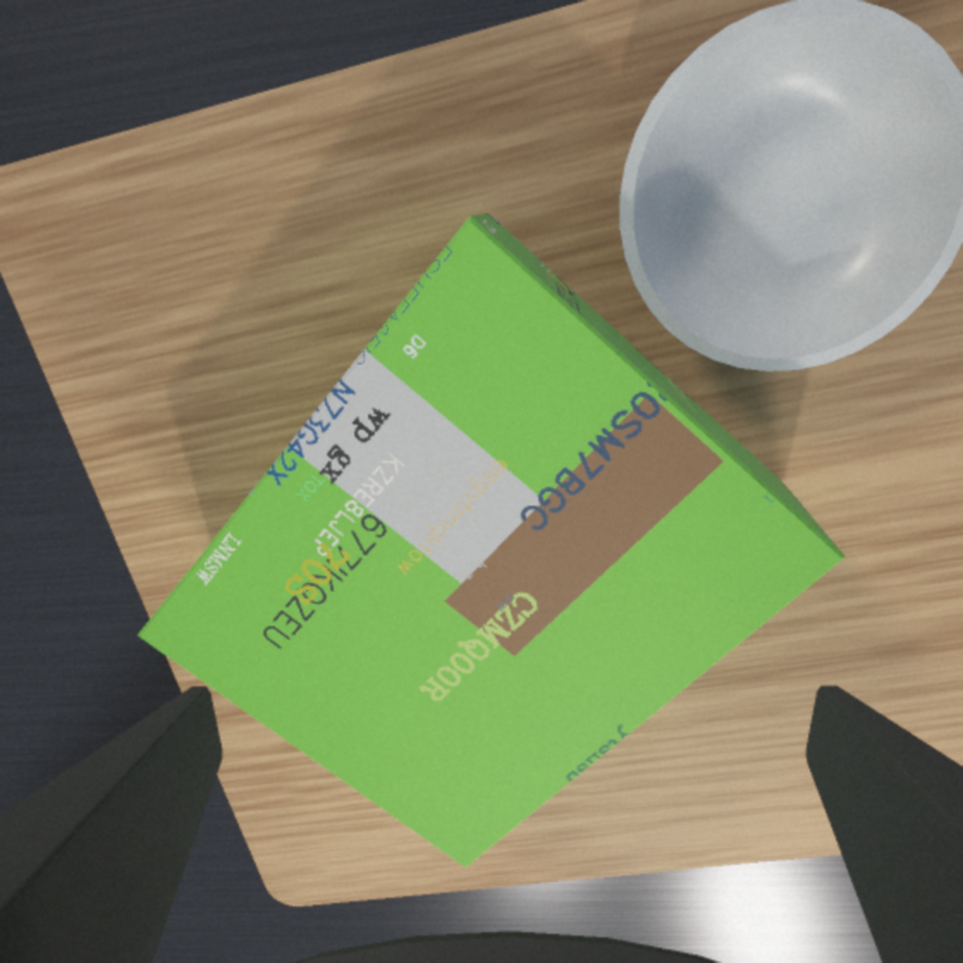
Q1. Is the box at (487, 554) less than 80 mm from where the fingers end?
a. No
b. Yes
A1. b

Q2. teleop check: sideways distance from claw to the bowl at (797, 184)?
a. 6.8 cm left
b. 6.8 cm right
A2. b

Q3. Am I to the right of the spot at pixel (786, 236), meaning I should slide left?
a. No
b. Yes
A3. a

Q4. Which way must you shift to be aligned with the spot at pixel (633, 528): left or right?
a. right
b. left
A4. a

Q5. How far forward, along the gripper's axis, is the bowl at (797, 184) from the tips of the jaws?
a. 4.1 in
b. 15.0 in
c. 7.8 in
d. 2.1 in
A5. a

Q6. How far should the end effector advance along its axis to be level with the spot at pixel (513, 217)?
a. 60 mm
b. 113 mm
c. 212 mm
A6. b

